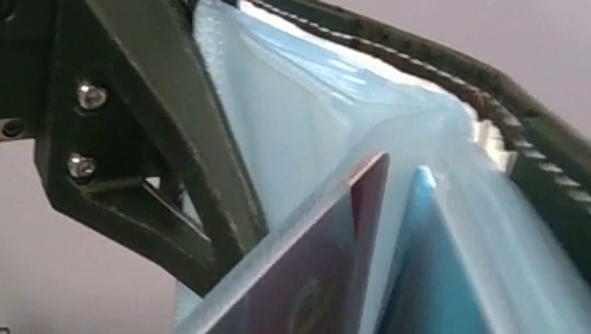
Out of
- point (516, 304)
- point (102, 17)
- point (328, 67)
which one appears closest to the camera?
point (516, 304)

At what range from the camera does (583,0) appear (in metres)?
0.626

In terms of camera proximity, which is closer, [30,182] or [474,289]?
[474,289]

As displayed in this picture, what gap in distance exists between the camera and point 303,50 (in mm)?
121

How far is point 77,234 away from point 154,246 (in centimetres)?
52.1

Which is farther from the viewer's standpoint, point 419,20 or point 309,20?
point 419,20

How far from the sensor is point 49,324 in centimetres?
69.5

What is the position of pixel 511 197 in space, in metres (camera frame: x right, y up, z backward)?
(0.024, -0.004, -0.084)

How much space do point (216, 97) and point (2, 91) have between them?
0.061m

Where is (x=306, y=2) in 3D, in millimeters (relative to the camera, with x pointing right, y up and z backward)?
(1, 28, -129)

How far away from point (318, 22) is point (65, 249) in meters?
0.585

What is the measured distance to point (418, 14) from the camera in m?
0.600

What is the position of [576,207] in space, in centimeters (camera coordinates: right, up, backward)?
(2.8, -0.4, -7.7)

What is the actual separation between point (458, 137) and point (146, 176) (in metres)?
0.104

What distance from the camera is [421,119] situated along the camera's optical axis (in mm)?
96

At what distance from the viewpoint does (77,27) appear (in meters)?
0.148

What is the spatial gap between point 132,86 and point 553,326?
96 mm

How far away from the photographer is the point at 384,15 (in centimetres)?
59.5

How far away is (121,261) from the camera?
67.3 centimetres

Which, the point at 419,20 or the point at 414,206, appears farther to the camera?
the point at 419,20

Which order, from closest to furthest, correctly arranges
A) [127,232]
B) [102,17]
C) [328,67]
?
[328,67] < [102,17] < [127,232]

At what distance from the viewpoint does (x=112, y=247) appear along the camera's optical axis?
0.665m
